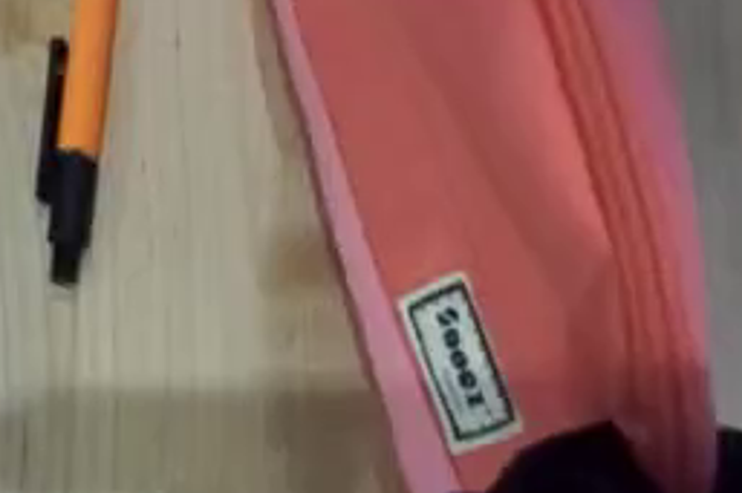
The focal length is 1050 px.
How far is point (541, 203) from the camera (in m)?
0.193
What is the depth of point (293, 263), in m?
0.272
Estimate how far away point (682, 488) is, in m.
0.171
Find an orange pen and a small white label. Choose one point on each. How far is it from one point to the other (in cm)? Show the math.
Orange pen: pixel (85, 56), depth ≈ 26.6 cm
Small white label: pixel (446, 330), depth ≈ 21.3 cm
Offset in the image plane ≈ 11.5 cm
Depth offset = 26.6 − 21.3 = 5.3 cm
Straight-line distance = √(offset in the image plane² + depth offset²) = √(11.5² + 5.3²) = 12.7 cm
